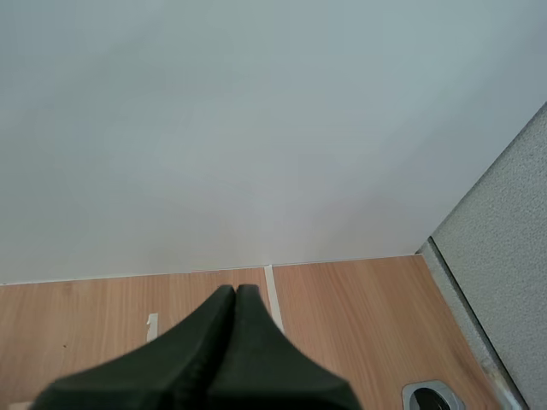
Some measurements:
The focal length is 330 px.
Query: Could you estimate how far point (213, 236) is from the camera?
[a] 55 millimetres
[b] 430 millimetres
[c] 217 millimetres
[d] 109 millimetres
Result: [b]
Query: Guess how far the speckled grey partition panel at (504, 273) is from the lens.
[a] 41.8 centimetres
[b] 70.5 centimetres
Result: [a]
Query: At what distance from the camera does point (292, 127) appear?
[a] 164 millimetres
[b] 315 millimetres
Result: [b]
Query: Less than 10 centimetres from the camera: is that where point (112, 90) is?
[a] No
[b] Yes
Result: [a]
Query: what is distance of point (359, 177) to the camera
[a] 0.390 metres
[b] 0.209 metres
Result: [a]
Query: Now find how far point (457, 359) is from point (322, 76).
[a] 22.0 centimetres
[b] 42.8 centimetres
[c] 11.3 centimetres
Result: [b]
